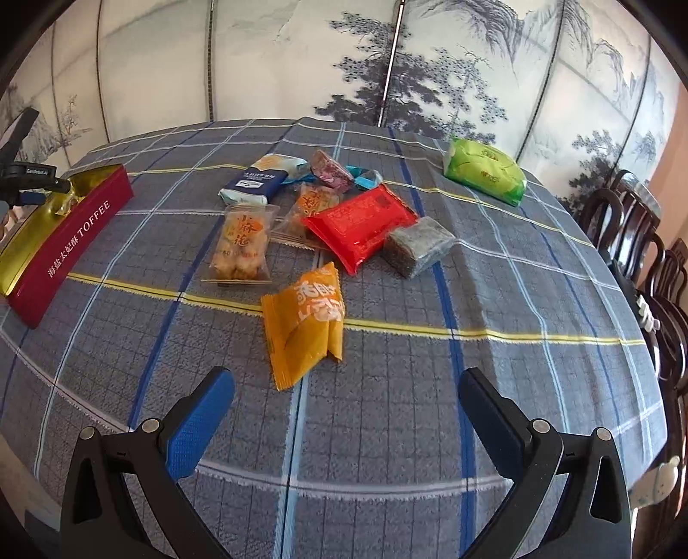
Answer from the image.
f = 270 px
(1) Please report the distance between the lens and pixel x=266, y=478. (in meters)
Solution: The depth is 0.112 metres.
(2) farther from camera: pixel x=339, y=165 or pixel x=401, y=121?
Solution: Pixel x=401, y=121 is more distant.
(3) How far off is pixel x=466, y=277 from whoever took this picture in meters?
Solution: Roughly 0.224 metres.
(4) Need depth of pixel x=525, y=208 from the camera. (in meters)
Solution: It's 0.362 metres away.
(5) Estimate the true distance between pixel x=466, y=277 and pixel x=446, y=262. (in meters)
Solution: Just about 0.024 metres.
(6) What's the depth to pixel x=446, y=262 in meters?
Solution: About 0.237 metres.
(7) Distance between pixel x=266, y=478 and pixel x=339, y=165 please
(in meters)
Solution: Estimated: 0.285 metres.
